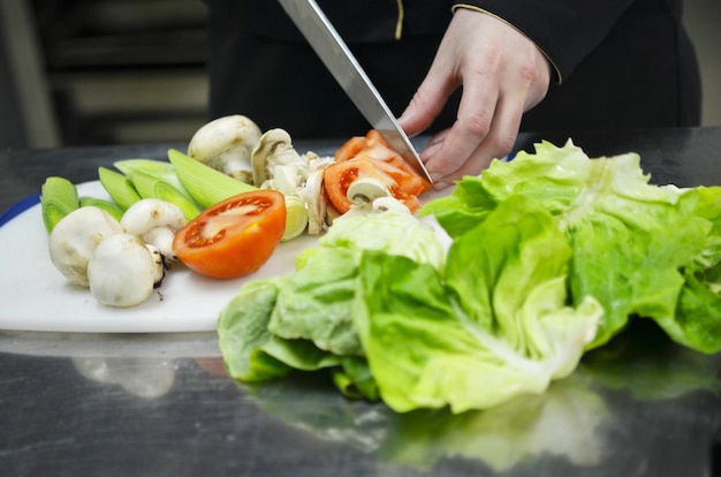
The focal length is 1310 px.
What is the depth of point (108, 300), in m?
0.78
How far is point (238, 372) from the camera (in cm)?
71.3
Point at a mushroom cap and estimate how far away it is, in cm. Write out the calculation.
Pixel: (80, 241)
Edge pixels: (60, 272), (100, 209)
Apparent size = √((100 − 60)² + (272 − 209)²) = 75 px
Real size ≈ 4.6 cm
Depth = focal length × real size ÷ apparent size = 1310 × 4.6 ÷ 75 = 80.3 cm
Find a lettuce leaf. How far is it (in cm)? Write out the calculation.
Pixel: (473, 316)
Edge pixels: (367, 355), (563, 284)
Apparent size = √((563 − 367)² + (355 − 284)²) = 208 px
Real size ≈ 10.8 cm
Depth = focal length × real size ÷ apparent size = 1310 × 10.8 ÷ 208 = 68.0 cm
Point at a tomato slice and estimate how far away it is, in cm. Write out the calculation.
Pixel: (233, 235)
Edge pixels: (181, 260), (285, 207)
Apparent size = √((285 − 181)² + (260 − 207)²) = 117 px
Real size ≈ 7.2 cm
Depth = focal length × real size ÷ apparent size = 1310 × 7.2 ÷ 117 = 80.6 cm
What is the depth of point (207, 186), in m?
0.90
